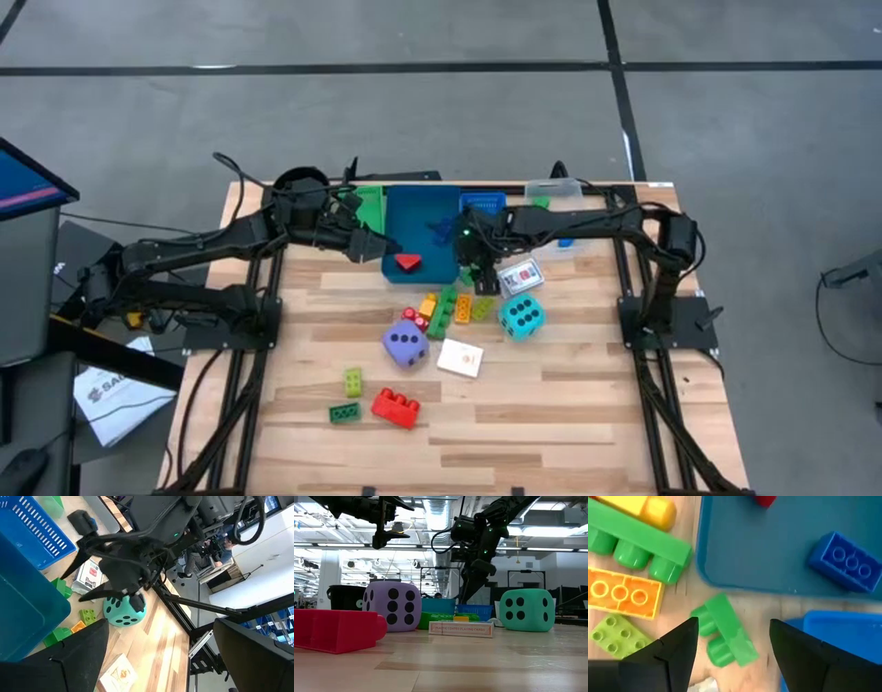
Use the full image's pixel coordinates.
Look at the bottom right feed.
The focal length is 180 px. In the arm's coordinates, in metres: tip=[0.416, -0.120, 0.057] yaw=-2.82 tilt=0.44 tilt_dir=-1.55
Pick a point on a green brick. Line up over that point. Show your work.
Green brick: pixel (725, 629)
Where the gripper would land: (723, 620)
Gap right in the image ≈ 0.002 m
Gap up in the image ≈ -0.008 m
Image right, in the arm's axes = (cos(yaw), sin(yaw)) = (cos(-2.82), sin(-2.82)) = (-0.949, -0.316)
Image up, in the arm's axes = (-sin(yaw), cos(yaw)) = (0.316, -0.949)
Move = gap right × image right + gap up × image up = 0.002 × (-0.949, -0.316) + (-0.008) × (0.316, -0.949) = (-0.004, 0.007) m
Goal = tip + move = (0.416, -0.120) + (-0.004, 0.007) = (0.412, -0.113) m
Length of the move = √((-0.004)² + 0.007²) = 0.008 m
Lined up to begin with (within 0.02 m)? 0.008 < 0.02, so yes
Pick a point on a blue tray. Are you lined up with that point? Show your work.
Blue tray: pixel (782, 556)
Where the gripper would land: (723, 620)
Gap right in the image ≈ 0.067 m
Gap up in the image ≈ 0.064 m
Image right, in the arm's axes = (cos(yaw), sin(yaw)) = (cos(-2.82), sin(-2.82)) = (-0.949, -0.316)
Image up, in the arm's axes = (-sin(yaw), cos(yaw)) = (0.316, -0.949)
Move = gap right × image right + gap up × image up = 0.067 × (-0.949, -0.316) + 0.064 × (0.316, -0.949) = (-0.043, -0.082) m
Goal = tip + move = (0.416, -0.120) + (-0.043, -0.082) = (0.373, -0.202) m
Length of the move = √((-0.043)² + (-0.082)²) = 0.093 m
Lined up (within 0.02 m)? 0.093 ≥ 0.02, so no
